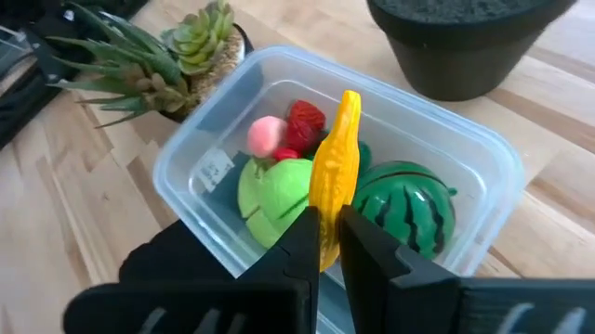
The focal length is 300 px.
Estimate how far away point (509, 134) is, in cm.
20.9
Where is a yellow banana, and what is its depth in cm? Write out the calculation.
Pixel: (333, 179)
Edges: (311, 177), (355, 183)
Size in the image = √((355 - 311)² + (183 - 177)²) = 44 px
Physical size ≈ 1.6 cm
Depth = focal length · physical size / size in the image = 300 · 1.6 / 44 = 10.9 cm
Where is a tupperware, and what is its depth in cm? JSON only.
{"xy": [412, 131], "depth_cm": 16.7}
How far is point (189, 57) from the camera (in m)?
0.245
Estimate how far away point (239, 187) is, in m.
0.220
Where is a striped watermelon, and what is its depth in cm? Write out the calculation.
Pixel: (402, 199)
Edges: (366, 172), (452, 232)
Size in the image = √((452 - 366)² + (232 - 172)²) = 105 px
Physical size ≈ 5.5 cm
Depth = focal length · physical size / size in the image = 300 · 5.5 / 105 = 15.7 cm
